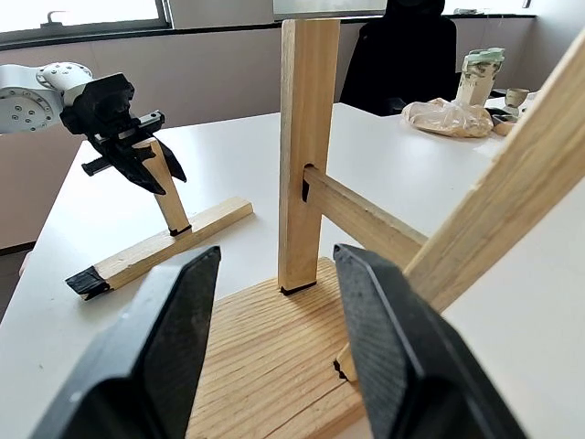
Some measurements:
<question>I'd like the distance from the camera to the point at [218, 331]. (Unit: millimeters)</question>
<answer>It's 224mm away.</answer>
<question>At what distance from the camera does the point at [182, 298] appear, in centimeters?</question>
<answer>About 7.0cm.</answer>
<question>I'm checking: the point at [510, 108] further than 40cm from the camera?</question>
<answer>yes</answer>
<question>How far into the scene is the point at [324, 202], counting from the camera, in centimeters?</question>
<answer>It's 19.1cm away.</answer>
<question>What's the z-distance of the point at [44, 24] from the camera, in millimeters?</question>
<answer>About 1025mm from the camera.</answer>
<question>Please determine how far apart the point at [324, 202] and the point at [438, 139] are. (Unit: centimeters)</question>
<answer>About 53.9cm apart.</answer>
